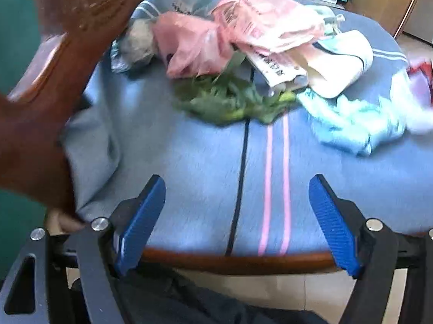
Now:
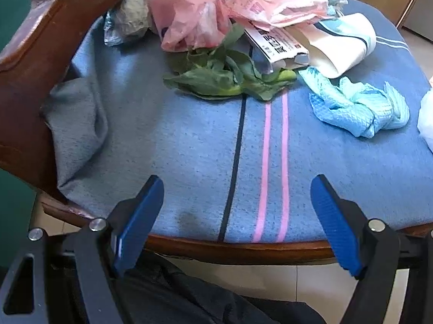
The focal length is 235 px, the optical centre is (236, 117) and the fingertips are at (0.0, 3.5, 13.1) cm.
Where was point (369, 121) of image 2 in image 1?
[366, 140]
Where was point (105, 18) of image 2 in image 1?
[111, 46]
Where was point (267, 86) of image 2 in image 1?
[268, 109]
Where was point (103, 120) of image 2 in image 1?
[116, 146]
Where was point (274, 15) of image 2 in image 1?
[273, 40]
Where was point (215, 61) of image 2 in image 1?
[219, 88]
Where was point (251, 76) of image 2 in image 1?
[252, 100]
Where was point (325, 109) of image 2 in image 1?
[323, 131]
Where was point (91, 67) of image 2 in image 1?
[101, 93]
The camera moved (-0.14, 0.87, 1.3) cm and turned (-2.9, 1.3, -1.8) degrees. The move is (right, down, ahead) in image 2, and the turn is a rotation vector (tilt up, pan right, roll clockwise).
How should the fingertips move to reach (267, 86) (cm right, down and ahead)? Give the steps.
Match in image 1: (268, 109)
Lens distortion: small
Corrected for the turn = (268, 109) rotated by (2.9, -1.3, 1.8) degrees = (263, 98)
Shift in y = 98 - 86 = 12 px
Pixels from centre = 98 - 117 = -19 px
Depth = (focal length * move down - pixels from centre * move ahead) / shift = (235 * 0.87 - (-19) * 1.3) / 12 = (204.45 - (-24.7)) / 12 = 229.15 / 12 = 19.1 cm
Right of the camera = (x - centre x) * depth / focal length = (267 - 236) * 19.1 / 235 = 2.5 cm
Down from the camera = (y - centre y) * depth / focal length = (86 - 117) * 19.1 / 235 = -2.5 cm
From the fingertips = (right, down, depth) - fingertips = (2.5, -2.5, 19.1) - (0.0, 3.5, 13.1) = (2.5, -6.0, 6.0) cm
Between the fingers? no
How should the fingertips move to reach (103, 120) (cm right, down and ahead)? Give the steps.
Match in image 1: (116, 146)
Lens distortion: too large to triangulate
Estimated depth ≈ 14.9 cm
Right of the camera ≈ -9.5 cm
Down from the camera ≈ 0.2 cm
From the fingertips = (right, down, depth) - fingertips = (-9.5, 0.2, 14.9) - (0.0, 3.5, 13.1) = (-9.5, -3.3, 1.8) cm
Between the fingers? no
